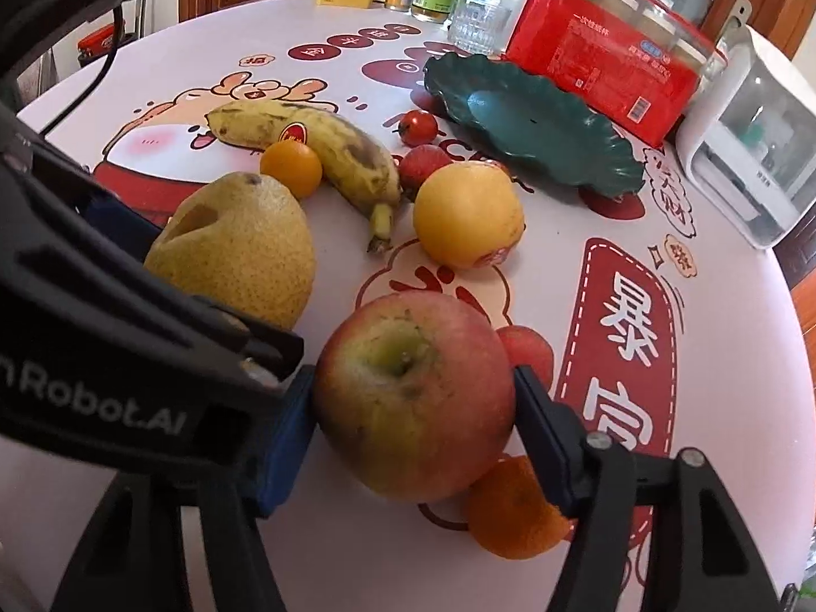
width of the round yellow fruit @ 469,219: 5.1 cm
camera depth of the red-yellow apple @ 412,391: 8.3 cm
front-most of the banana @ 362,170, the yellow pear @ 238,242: The yellow pear
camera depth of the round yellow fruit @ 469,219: 14.8 cm
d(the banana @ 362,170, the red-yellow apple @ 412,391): 12.5 cm
